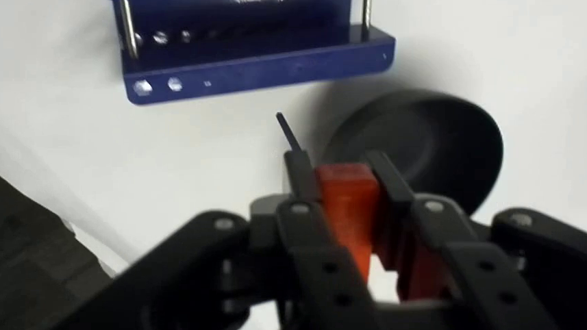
Find a bowl and give the pixel. (Use "None" if it's out of view.) Answer: <440, 140>
The spot at pixel <302, 225> — depth? (Unit: cm) Round it. Number only. Answer: 12
What's the camera depth reading for the spot at pixel <120, 157>? (Unit: cm) Round it. Number only. Answer: 42
